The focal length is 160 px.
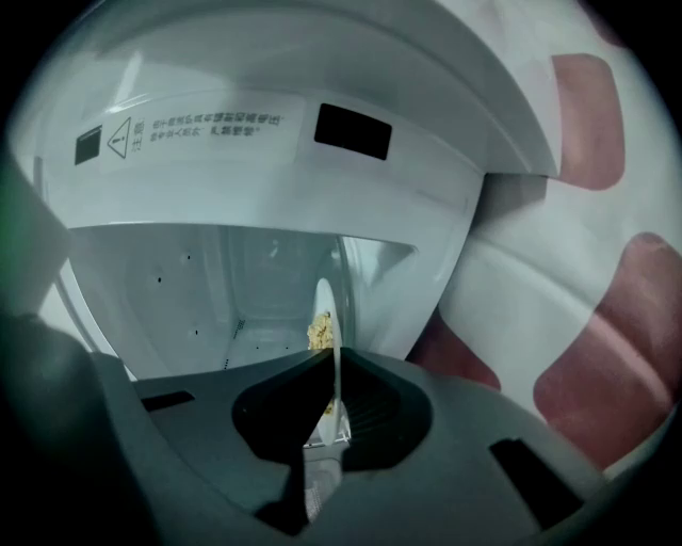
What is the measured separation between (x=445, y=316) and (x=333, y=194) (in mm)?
88

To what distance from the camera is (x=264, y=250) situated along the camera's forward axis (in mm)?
294

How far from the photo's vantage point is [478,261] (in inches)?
2.54

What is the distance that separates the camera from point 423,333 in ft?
0.32

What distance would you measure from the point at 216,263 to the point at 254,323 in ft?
0.57

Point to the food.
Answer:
(318, 332)

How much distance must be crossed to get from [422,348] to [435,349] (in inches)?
0.43

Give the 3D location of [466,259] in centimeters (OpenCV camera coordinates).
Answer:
(6.5, -0.6, 7.0)

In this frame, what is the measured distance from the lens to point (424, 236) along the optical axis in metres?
0.06

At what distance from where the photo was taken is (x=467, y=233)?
6.4 centimetres

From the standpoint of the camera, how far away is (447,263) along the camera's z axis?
0.228 feet

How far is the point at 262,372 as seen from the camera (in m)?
0.06

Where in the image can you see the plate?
(327, 308)

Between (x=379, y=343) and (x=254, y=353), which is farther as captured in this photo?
(x=254, y=353)

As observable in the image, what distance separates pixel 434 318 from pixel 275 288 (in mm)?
318

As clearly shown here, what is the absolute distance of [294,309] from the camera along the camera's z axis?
365mm

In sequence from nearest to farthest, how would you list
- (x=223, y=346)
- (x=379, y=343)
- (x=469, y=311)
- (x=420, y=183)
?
(x=420, y=183) < (x=469, y=311) < (x=379, y=343) < (x=223, y=346)

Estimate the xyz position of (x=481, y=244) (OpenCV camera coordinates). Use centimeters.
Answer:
(6.8, -1.3, 6.3)

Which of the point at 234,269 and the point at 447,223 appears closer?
the point at 447,223
